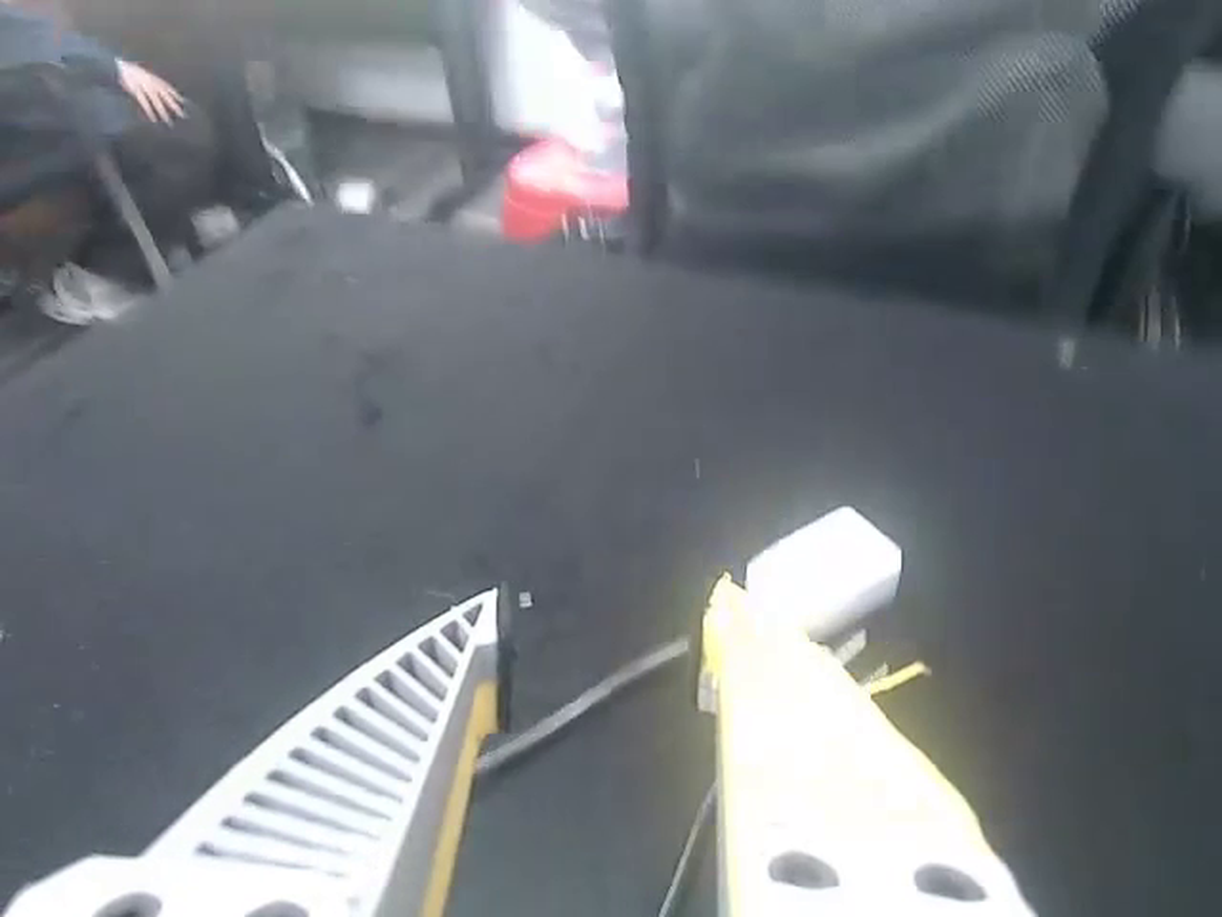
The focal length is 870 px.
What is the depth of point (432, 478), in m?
0.35
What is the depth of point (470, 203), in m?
1.90
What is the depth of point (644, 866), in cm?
23.8
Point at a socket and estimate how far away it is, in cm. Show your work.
Pixel: (821, 568)
Opposite edges: (799, 529), (856, 622)
Size in the image = sqrt((856 - 799)**2 + (622 - 529)**2) = 109 px
Physical size ~ 3.5 cm
Depth = focal length * physical size / size in the image = 870 * 3.5 / 109 = 27.9 cm
